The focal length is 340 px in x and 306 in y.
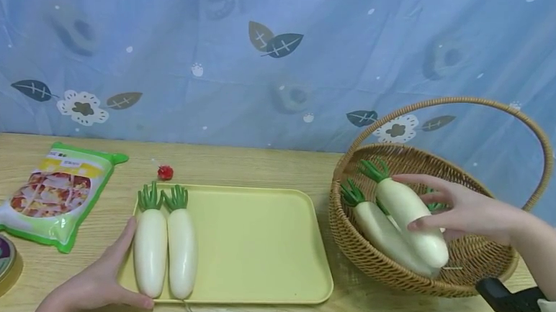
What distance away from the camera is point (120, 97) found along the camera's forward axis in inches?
22.85

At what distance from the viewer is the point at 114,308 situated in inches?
16.59

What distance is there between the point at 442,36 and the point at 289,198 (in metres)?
0.397

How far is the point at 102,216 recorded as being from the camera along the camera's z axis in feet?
1.705

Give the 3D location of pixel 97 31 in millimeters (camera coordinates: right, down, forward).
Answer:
(-282, -216, 489)

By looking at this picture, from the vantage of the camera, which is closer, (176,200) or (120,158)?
(176,200)

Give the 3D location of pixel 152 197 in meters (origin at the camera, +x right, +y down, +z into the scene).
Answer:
(-0.204, 0.074, 0.530)

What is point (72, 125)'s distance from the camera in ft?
2.038

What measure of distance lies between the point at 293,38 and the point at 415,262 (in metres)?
0.387

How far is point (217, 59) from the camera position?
1.795 feet

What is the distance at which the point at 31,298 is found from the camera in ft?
1.355

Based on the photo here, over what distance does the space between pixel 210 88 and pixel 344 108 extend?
0.862 ft

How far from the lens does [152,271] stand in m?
0.444

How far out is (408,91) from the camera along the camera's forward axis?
65.2cm

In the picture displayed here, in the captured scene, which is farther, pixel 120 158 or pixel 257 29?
pixel 120 158

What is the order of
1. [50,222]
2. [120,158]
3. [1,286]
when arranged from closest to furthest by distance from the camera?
[1,286]
[50,222]
[120,158]

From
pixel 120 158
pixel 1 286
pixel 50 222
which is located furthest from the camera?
pixel 120 158

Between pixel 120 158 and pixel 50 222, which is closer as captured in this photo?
pixel 50 222

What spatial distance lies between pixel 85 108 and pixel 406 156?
23.56 inches

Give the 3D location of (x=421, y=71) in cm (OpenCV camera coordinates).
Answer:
(25.4, -16.9, 62.4)

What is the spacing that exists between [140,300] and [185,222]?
5.01 inches

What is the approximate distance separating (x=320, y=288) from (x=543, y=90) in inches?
20.75

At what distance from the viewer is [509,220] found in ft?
1.180
